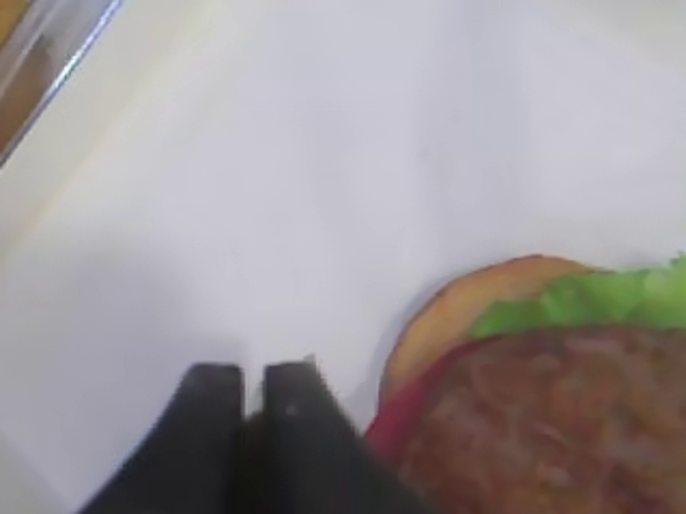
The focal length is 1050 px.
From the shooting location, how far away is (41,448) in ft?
1.005

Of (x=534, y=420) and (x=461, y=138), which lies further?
(x=461, y=138)

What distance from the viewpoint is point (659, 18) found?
0.907ft

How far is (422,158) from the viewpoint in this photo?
0.287 metres

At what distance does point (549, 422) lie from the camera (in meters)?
0.227

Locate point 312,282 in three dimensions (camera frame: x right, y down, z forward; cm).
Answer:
(-0.8, 0.7, 29.1)

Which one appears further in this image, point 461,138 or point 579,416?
point 461,138

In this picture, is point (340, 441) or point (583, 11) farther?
point (583, 11)

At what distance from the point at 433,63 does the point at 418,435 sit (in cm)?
10.7

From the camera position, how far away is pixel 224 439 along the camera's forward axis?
9.7 cm

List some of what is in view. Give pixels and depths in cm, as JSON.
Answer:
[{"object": "patty", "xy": [618, 500], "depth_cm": 22.1}]

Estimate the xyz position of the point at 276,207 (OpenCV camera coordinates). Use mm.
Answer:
(-19, -14, 296)

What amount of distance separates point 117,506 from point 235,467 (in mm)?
16

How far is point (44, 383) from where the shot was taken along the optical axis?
309 mm

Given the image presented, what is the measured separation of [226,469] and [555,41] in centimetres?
21.4

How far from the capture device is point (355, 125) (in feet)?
0.962

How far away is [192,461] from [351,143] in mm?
207

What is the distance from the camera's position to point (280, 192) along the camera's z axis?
0.297 metres
